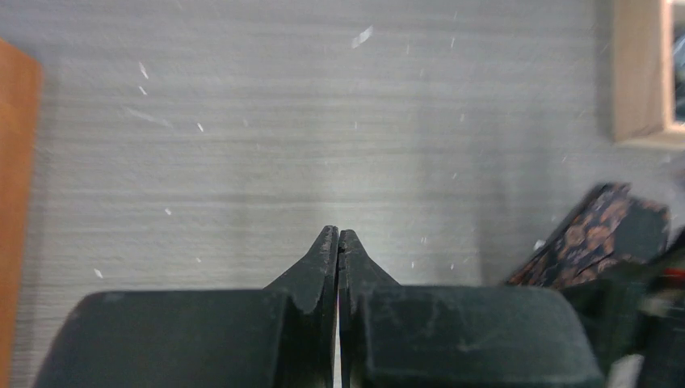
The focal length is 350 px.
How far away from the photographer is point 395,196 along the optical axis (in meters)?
0.30

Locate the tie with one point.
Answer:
(598, 238)

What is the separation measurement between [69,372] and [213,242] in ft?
0.86

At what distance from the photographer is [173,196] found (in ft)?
0.91

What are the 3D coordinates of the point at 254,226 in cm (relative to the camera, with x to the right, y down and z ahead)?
(-7.1, 2.5, 28.3)

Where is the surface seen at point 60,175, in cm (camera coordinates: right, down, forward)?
(-22.0, -1.6, 27.1)

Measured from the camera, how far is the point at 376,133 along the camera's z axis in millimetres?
300

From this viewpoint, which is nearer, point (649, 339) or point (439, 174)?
point (649, 339)

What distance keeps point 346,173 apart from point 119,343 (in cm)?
26.6

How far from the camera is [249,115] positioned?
0.29 meters

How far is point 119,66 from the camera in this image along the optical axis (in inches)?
11.13

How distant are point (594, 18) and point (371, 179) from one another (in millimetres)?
272

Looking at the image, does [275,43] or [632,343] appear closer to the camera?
[632,343]

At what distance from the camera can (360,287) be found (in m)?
0.09

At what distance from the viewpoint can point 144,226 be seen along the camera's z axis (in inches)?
10.78

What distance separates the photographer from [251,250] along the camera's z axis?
0.922 feet

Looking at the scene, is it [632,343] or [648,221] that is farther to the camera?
[648,221]
